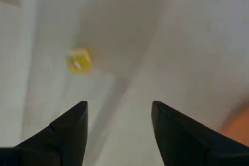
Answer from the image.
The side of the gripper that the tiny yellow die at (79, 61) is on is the left.
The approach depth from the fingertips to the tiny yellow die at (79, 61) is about 2 in.
